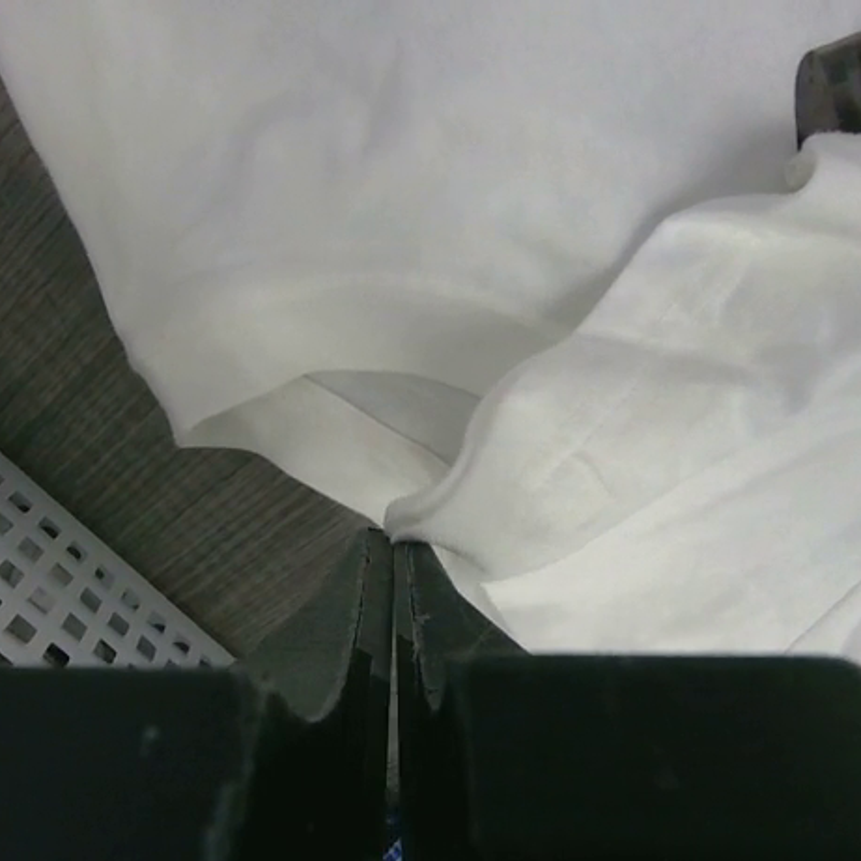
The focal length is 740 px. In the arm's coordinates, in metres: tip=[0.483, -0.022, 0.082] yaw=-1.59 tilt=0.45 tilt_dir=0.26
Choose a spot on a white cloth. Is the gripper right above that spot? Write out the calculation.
White cloth: pixel (344, 206)
Where the gripper would land: (422, 421)
Offset right in the image ≈ -0.020 m
Offset up in the image ≈ 0.058 m
Image right, in the arm's axes = (cos(yaw), sin(yaw)) = (cos(-1.59), sin(-1.59)) = (-0.019, -1.000)
Image up, in the arm's axes = (-sin(yaw), cos(yaw)) = (1.000, -0.019)
Move = offset right × image right + offset up × image up = -0.020 × (-0.019, -1.000) + 0.058 × (1.000, -0.019) = (0.058, 0.019) m
New position = tip + move = (0.483, -0.022) + (0.058, 0.019) = (0.541, -0.003) m
Distance to move = √(0.058² + 0.019²) = 0.061 m
Lined up (within 0.02 m)? 0.061 ≥ 0.02, so no
